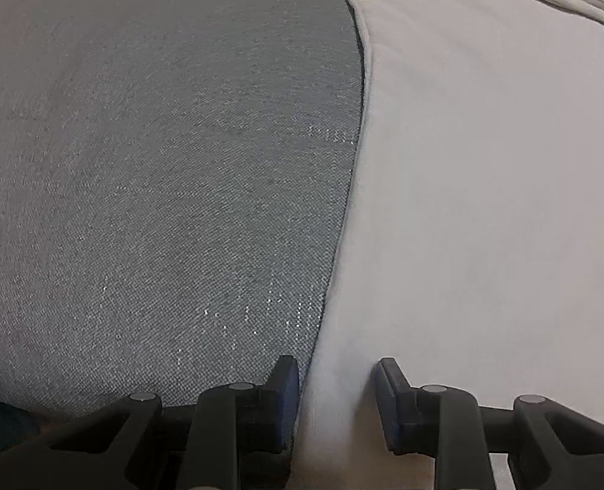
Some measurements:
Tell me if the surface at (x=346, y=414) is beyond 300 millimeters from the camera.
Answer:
nope
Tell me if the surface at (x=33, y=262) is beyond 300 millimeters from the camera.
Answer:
nope
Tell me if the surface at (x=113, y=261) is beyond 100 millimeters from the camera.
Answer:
yep
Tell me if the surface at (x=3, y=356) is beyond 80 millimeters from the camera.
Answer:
yep
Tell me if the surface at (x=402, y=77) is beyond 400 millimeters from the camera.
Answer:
nope
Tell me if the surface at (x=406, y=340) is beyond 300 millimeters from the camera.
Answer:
nope
